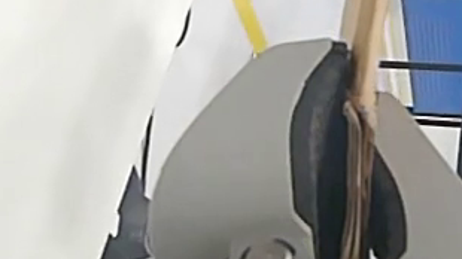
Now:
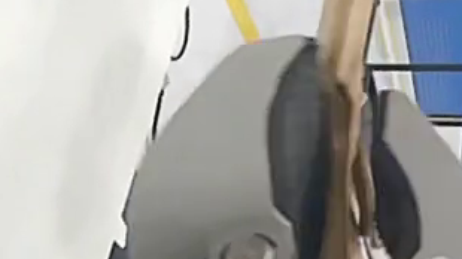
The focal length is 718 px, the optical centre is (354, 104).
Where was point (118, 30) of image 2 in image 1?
[123, 16]
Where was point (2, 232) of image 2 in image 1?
out of view
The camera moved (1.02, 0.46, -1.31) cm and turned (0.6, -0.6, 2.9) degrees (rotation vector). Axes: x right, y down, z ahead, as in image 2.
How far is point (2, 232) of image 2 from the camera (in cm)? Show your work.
In image 1: out of view, so can't triangulate
Depth by eye ≈ 34.9 cm
